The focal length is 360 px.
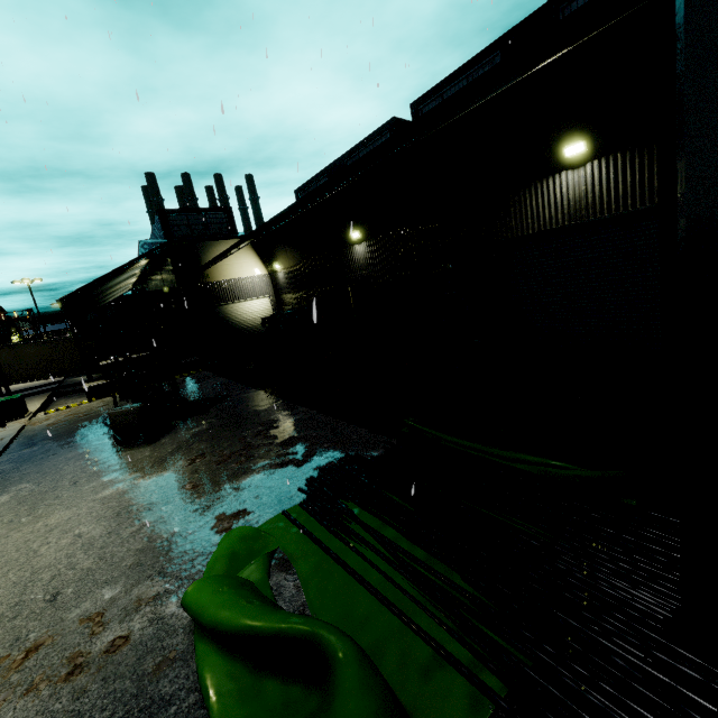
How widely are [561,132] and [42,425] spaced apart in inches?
865

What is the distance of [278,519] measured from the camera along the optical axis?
5668 millimetres

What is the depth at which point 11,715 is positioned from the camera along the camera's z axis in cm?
347

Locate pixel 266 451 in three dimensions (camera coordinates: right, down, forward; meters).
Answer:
(-2.19, 2.19, 8.48)

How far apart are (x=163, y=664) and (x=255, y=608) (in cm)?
121

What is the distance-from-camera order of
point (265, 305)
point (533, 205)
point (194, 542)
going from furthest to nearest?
point (265, 305), point (533, 205), point (194, 542)

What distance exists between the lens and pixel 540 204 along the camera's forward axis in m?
10.0

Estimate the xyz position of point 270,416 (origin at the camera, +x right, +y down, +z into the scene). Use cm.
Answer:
(-270, 177, 1099)

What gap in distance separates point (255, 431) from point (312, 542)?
5.50 m

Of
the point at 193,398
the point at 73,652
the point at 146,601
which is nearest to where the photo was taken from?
the point at 73,652

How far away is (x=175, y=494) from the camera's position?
725cm

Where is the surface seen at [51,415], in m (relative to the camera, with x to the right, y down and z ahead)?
(-15.08, 2.77, 17.58)

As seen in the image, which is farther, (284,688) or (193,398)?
(193,398)

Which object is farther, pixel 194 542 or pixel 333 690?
pixel 194 542

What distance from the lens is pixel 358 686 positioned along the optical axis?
265 centimetres

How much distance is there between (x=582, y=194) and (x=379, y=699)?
1089 centimetres

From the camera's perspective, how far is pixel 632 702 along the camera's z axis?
2.50 metres

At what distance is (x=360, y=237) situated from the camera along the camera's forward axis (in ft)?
54.5

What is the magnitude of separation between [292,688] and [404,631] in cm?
111

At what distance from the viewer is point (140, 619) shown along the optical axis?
431cm

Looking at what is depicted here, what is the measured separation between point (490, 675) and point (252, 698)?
2041mm

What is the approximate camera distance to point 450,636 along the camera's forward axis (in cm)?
331

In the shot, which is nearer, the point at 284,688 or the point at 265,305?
the point at 284,688
